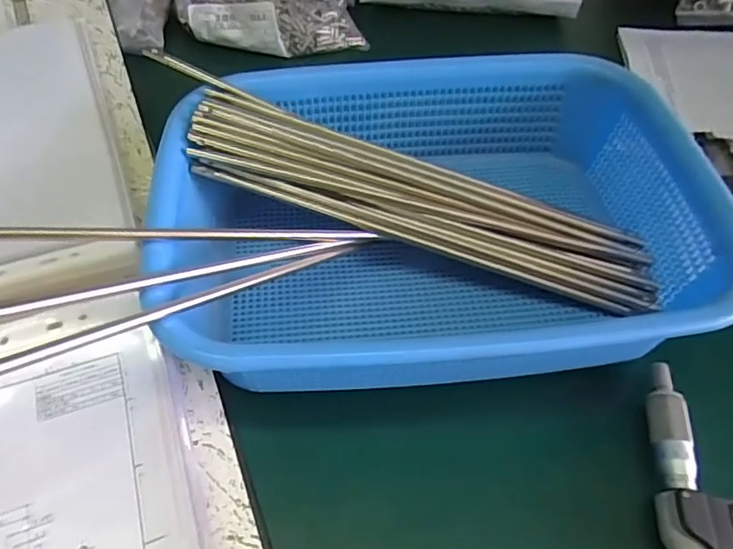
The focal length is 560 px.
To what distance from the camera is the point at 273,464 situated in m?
0.28

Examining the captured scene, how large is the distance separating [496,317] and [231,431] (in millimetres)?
166

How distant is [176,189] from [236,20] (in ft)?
0.76

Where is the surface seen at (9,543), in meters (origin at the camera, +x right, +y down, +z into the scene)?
(-0.150, 0.113, 0.230)

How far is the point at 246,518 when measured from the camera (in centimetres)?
25.9

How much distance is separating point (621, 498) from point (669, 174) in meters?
0.17

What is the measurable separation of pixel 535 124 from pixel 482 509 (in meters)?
0.25

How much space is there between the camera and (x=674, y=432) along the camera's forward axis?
27.1cm

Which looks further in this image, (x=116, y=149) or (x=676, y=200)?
(x=116, y=149)

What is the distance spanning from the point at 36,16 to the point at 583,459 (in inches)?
19.51

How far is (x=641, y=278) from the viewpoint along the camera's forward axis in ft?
1.06

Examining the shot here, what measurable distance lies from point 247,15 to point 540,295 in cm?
32.6

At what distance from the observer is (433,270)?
344 millimetres

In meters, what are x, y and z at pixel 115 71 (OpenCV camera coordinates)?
(-0.189, -0.153, 0.416)

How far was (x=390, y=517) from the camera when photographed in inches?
10.55

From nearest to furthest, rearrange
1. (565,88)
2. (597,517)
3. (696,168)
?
(597,517) → (696,168) → (565,88)

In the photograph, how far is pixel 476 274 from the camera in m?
0.34

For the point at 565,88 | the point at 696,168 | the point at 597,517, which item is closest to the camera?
the point at 597,517

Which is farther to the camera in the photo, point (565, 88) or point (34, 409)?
point (565, 88)

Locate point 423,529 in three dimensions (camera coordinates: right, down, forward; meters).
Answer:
(0.027, 0.120, 0.263)

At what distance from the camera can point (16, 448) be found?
257mm

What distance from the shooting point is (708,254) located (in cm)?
28.5

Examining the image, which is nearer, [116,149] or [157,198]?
[157,198]
